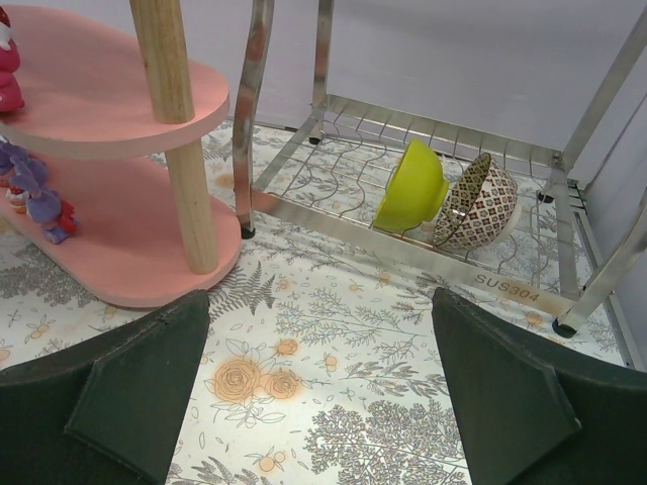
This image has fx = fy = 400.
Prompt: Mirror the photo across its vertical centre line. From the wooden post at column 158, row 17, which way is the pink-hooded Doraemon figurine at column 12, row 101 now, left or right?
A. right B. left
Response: A

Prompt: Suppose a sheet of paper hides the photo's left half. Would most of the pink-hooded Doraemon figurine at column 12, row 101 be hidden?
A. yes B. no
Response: A

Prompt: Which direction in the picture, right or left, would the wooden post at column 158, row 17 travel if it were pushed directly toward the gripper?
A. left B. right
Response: B

